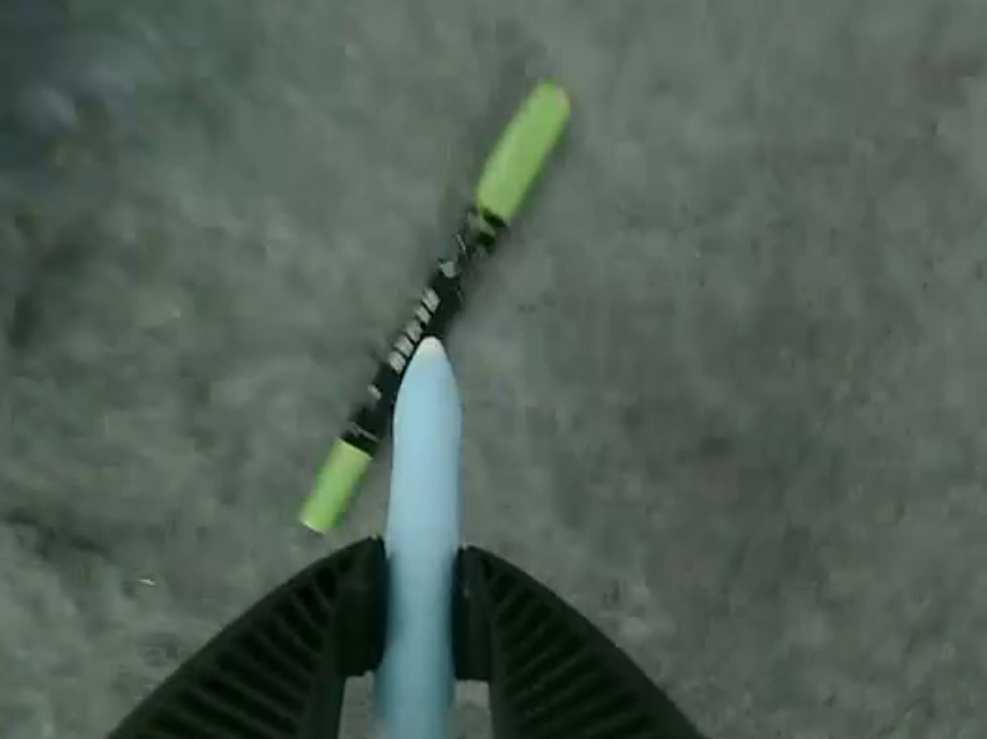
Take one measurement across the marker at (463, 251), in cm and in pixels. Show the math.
Real size ≈ 14.1 cm
Edge pixels: (305, 526), (559, 87)
Apparent size = √((559 − 305)² + (526 − 87)²) = 507 px
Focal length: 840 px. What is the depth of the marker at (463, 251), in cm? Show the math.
Distance from the camera = focal length × real size ÷ apparent size = 840 × 14.1 ÷ 507 = 23.4 cm
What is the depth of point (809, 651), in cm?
26.0
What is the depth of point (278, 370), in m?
0.23
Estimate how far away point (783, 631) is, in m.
0.26
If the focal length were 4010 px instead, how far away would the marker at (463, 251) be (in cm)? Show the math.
Distance from the camera = focal length × real size ÷ apparent size = 4010 × 14.1 ÷ 507 = 111.5 cm
